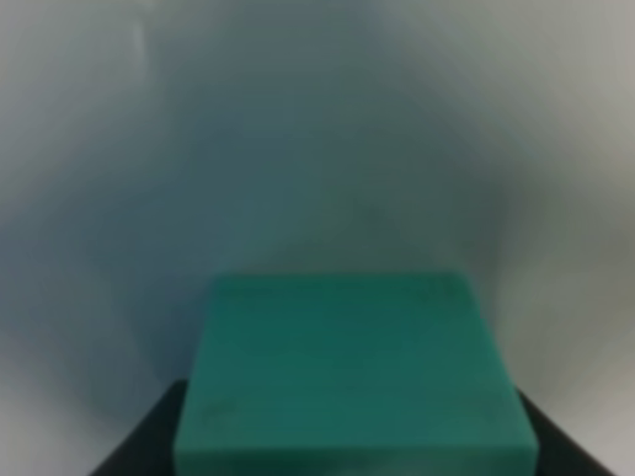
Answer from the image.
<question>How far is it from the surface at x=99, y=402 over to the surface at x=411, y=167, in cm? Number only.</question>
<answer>7.5</answer>
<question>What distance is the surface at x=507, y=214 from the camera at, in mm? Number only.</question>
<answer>129</answer>
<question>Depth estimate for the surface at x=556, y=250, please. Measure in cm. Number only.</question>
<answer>13.2</answer>
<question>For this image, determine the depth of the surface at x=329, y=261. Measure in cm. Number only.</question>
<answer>13.2</answer>
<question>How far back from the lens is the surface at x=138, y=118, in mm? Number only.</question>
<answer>121</answer>
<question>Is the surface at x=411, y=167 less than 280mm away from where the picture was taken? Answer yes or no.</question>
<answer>yes</answer>
